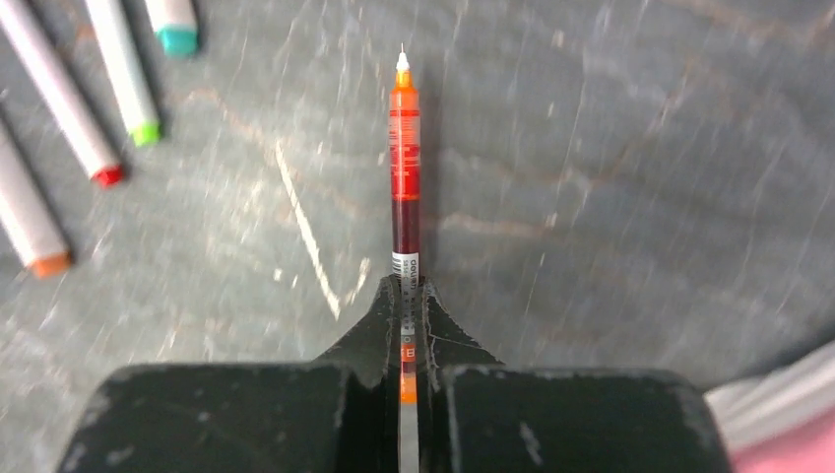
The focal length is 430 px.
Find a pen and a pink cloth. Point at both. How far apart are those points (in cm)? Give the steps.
Pen: at (27, 38), depth ~ 14.8 cm
Pink cloth: at (799, 452), depth ~ 12.8 cm
Difference across the image ~ 28.5 cm
Depth difference = 14.8 - 12.8 = 2.0 cm
Total distance = sqrt(difference across the image**2 + depth difference**2) = sqrt(28.5**2 + 2.0**2) = 28.6 cm
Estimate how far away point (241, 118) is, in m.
0.15
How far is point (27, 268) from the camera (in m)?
0.18
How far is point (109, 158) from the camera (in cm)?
15.6
